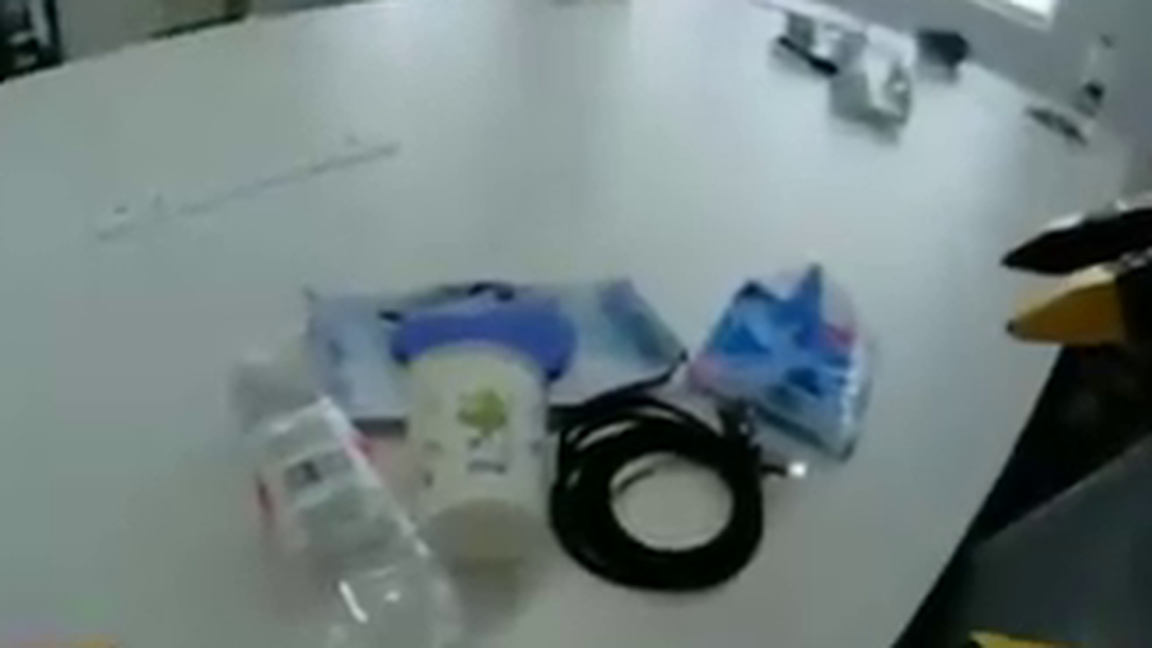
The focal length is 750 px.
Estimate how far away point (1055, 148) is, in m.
1.036
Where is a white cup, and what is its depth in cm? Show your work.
Position in the image: (474, 390)
Endpoints: (476, 345), (476, 562)
Apparent span = 562 - 345 = 217 px
Real span ~ 9.8 cm
Distance from the camera = focal length * real span / apparent span = 750 * 9.8 / 217 = 33.9 cm
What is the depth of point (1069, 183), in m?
0.890
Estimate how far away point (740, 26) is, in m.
1.311
